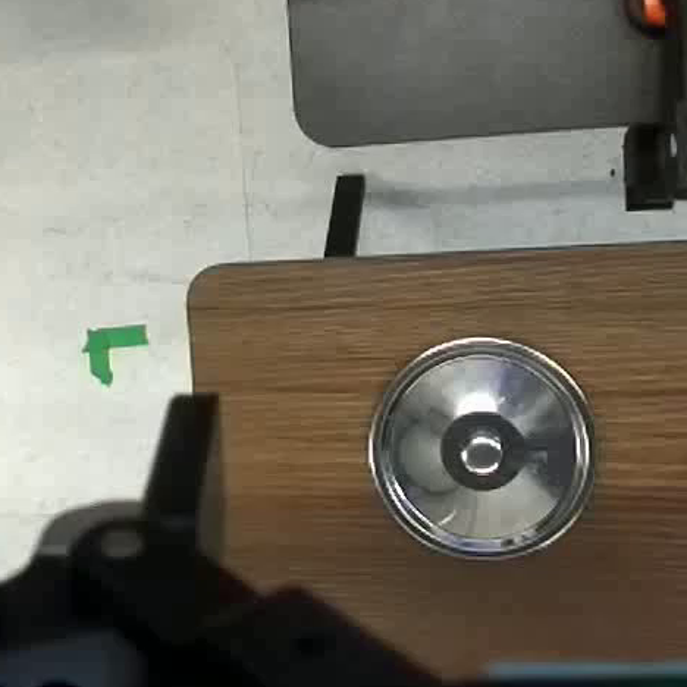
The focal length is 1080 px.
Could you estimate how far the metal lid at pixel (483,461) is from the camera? about 48.3 cm
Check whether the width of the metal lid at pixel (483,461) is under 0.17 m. yep
